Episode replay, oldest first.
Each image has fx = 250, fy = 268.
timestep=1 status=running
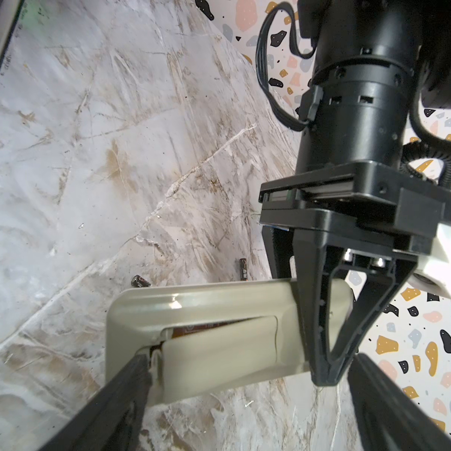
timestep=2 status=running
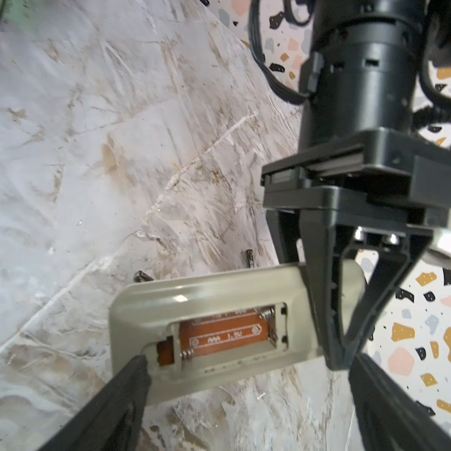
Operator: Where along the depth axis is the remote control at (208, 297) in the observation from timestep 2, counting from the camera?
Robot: About 4.2 inches.
